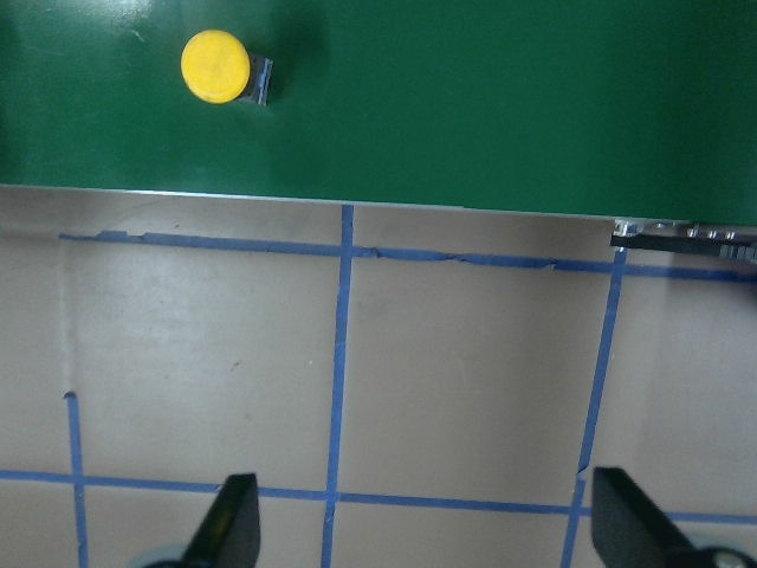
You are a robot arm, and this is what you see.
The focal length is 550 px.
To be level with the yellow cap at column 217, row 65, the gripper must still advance 19 centimeters.
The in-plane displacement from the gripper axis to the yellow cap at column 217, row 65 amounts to 11 centimeters to the left and 17 centimeters up.
